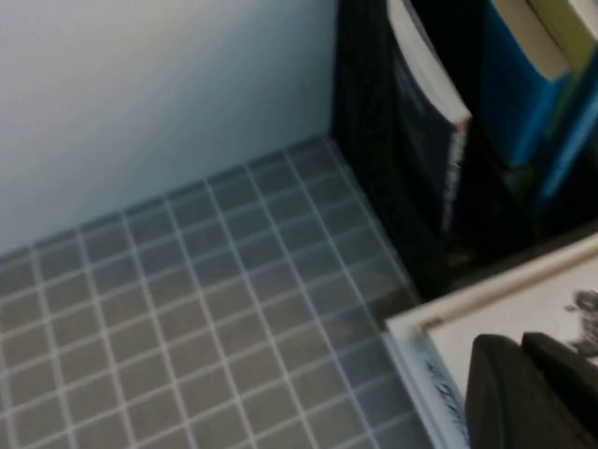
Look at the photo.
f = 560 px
<question>Give me the range from the camera to the stand at x=374, y=140. No need to be exact. Reply in plain English.</question>
<answer>Around 0.56 metres.</answer>
<question>Is pixel x=254, y=227 further away from the camera than pixel x=21, y=384? (yes/no)</question>
<answer>Yes.</answer>
<question>Say how far pixel x=21, y=384 is from the stand at x=374, y=140. No need to be exact. Reply in plain English.</question>
<answer>Best guess: 0.42 metres.</answer>
<question>Need to know the nearer one: pixel x=357, y=52 or pixel x=530, y=18. Reply in plain English.</question>
<answer>Pixel x=530, y=18 is nearer the lens.</answer>
<question>Check which of pixel x=215, y=267 and pixel x=386, y=402 is farther from the camera. Reply in plain English.</question>
<answer>I'd go with pixel x=215, y=267.</answer>
<question>Could you estimate how far pixel x=357, y=302 is from the camera? No need to be exact. Reply in plain English.</question>
<answer>Close to 0.59 metres.</answer>
<question>how far pixel x=357, y=52 from pixel x=254, y=227
No need to be exact. Reply in plain English.</question>
<answer>Approximately 0.23 metres.</answer>
<question>Between pixel x=530, y=18 and pixel x=386, y=402, what's the distance? No need to be exact. Reply in plain English.</question>
<answer>Roughly 0.36 metres.</answer>
